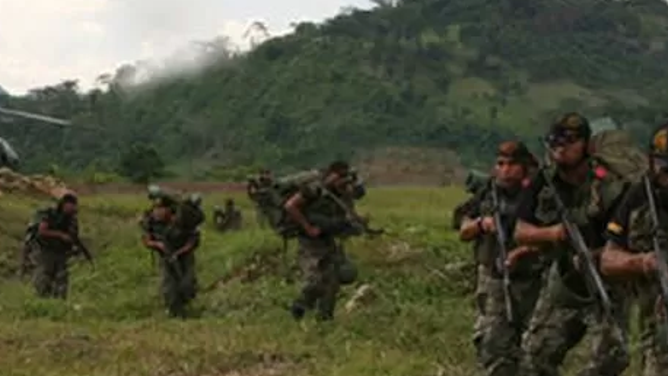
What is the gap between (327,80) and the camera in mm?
74228

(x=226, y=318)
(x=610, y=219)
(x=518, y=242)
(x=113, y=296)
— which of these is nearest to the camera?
(x=610, y=219)

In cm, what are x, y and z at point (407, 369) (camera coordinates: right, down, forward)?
(59, 146, 1203)

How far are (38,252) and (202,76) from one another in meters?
46.2

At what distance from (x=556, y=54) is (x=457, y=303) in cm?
6503

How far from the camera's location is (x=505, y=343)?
10173 mm

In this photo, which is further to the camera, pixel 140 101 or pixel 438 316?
pixel 140 101

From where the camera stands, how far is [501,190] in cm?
1035

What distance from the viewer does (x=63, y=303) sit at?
17199 millimetres

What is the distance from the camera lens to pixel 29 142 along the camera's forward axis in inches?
2745

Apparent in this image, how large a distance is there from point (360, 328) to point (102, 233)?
13720 mm

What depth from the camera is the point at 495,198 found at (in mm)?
10352

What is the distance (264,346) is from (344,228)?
2.02 meters

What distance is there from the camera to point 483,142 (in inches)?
2618

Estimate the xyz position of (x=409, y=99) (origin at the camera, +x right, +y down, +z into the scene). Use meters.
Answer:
(3.66, -4.32, 73.54)

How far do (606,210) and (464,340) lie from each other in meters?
6.11

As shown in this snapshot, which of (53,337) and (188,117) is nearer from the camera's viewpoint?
(53,337)

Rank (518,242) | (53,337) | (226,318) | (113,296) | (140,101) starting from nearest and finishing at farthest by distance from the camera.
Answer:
1. (518,242)
2. (53,337)
3. (226,318)
4. (113,296)
5. (140,101)

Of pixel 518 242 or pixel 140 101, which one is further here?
pixel 140 101

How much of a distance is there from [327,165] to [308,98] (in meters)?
56.2

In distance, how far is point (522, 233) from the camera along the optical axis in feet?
28.4

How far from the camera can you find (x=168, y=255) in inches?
667

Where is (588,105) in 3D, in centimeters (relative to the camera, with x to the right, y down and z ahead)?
(1079, -350, 6453)
